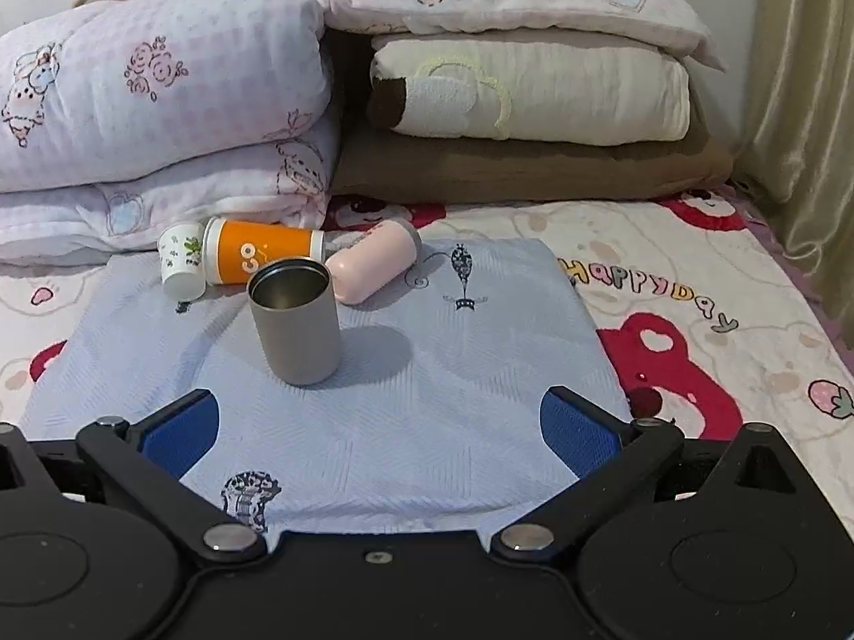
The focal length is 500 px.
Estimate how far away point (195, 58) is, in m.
0.508
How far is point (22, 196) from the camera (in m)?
0.600
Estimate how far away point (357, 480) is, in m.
0.385
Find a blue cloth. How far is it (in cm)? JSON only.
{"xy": [423, 433], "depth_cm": 42.0}
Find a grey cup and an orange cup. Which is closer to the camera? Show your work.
Grey cup: at (289, 293), depth ≈ 45.4 cm
Orange cup: at (237, 247), depth ≈ 54.8 cm
Comparison: 45.4 < 54.8
Closer: grey cup
